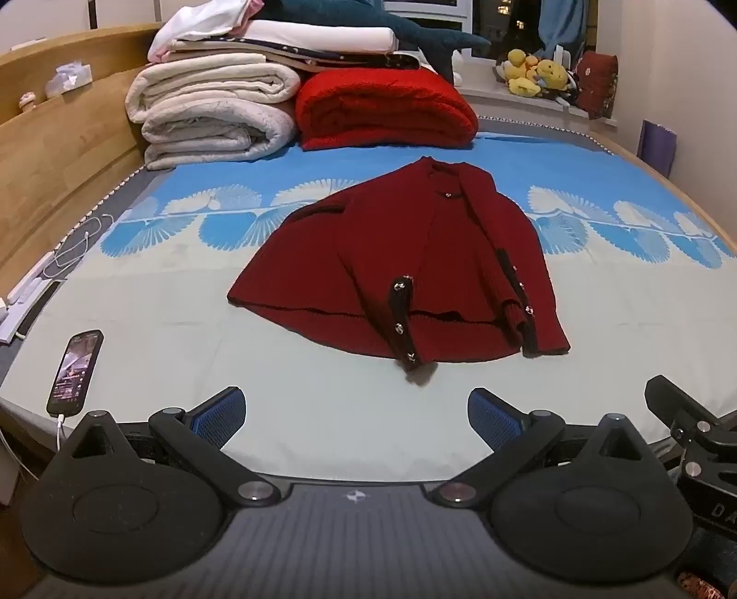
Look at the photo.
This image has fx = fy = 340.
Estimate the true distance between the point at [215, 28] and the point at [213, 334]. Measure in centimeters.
101
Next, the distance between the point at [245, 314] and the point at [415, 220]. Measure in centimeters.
34
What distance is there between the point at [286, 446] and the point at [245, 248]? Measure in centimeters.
39
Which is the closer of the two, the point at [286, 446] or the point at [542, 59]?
point at [286, 446]
